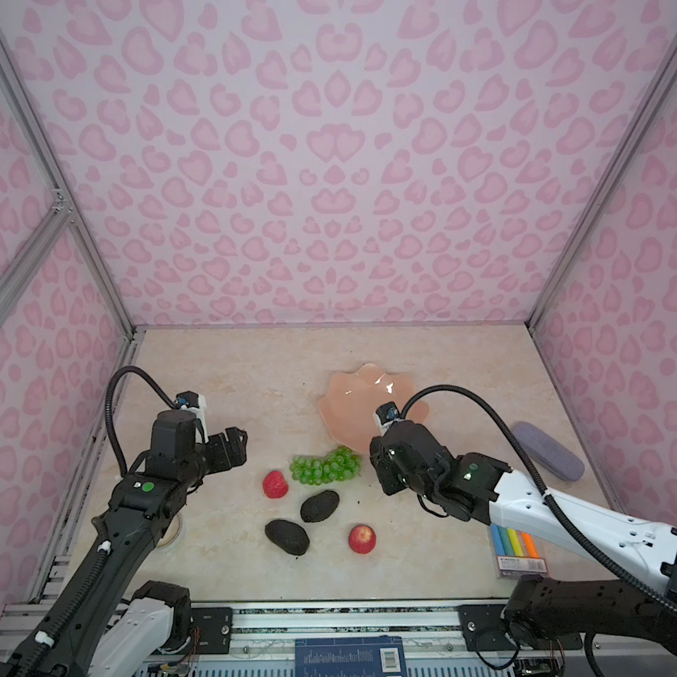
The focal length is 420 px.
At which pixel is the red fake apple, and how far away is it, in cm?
(362, 538), 81.2 cm
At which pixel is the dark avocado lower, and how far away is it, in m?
(291, 538), 0.807 m
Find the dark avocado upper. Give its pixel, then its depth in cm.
(317, 507), 84.9 cm
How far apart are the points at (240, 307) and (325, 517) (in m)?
0.637
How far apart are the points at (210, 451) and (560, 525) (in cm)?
50.8
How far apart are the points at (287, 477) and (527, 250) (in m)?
0.823
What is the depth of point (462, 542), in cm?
85.0
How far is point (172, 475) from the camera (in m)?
0.604
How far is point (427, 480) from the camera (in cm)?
61.8
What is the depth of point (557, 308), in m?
1.170
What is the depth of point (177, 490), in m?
0.580
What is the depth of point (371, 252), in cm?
108.1
